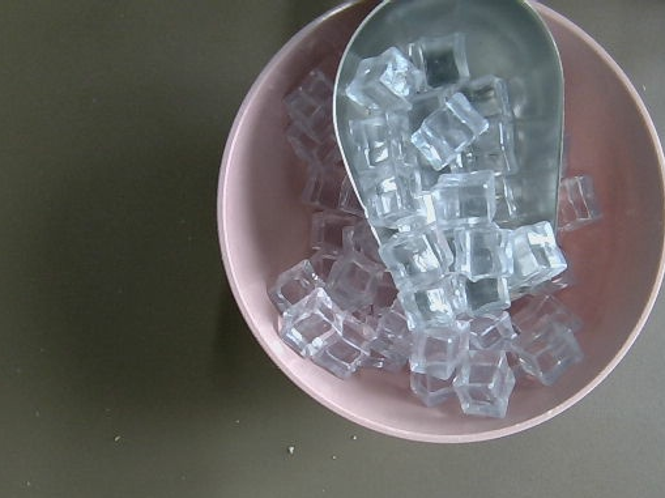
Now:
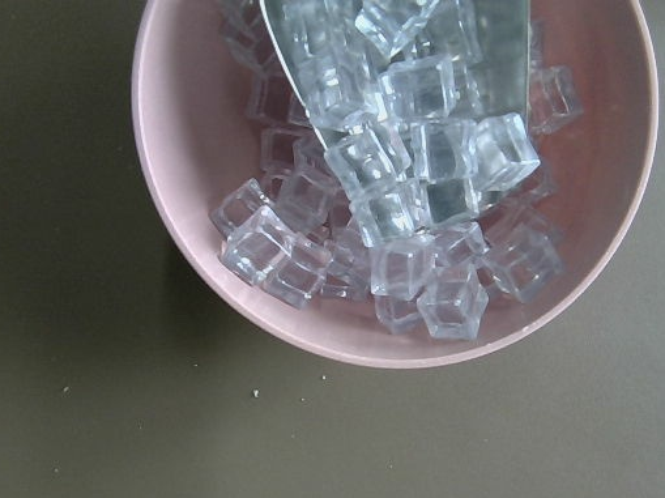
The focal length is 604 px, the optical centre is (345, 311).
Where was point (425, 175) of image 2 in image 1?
[465, 271]
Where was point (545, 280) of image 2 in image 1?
[566, 366]
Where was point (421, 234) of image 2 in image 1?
[459, 322]
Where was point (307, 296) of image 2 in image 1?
[351, 368]
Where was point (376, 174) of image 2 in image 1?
[423, 268]
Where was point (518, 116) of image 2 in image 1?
[548, 224]
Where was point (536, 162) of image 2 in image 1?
[563, 266]
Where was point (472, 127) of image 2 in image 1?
[509, 234]
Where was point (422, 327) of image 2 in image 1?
[454, 401]
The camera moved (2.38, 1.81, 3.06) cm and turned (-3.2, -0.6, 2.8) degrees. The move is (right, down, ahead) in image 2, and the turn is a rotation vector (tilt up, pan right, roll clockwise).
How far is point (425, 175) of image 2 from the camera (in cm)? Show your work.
In image 1: (465, 271)
Lens distortion: small
With the camera's turn undone = (465, 271) rotated by (3.2, 0.6, -2.8) degrees = (469, 231)
Disparity in y = 231 - 175 = 56 px
Pixels from centre = 231 - 311 = -80 px
Depth = (focal length * move down - pixels from centre * move ahead) / disparity = (604 * 1.81 - (-80) * 3.06) / 56 = (1093.24 - (-244.8)) / 56 = 1338.04 / 56 = 23.9 cm
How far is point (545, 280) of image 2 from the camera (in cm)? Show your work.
In image 1: (566, 366)
Lens distortion: small
With the camera's turn undone = (566, 366) rotated by (3.2, 0.6, -2.8) degrees = (574, 321)
Disparity in y = 321 - 280 = 41 px
Pixels from centre = 321 - 311 = 10 px
Depth = (focal length * move down - pixels from centre * move ahead) / disparity = (604 * 1.81 - 10 * 3.06) / 41 = (1093.24 - 30.6) / 41 = 1062.64 / 41 = 25.9 cm
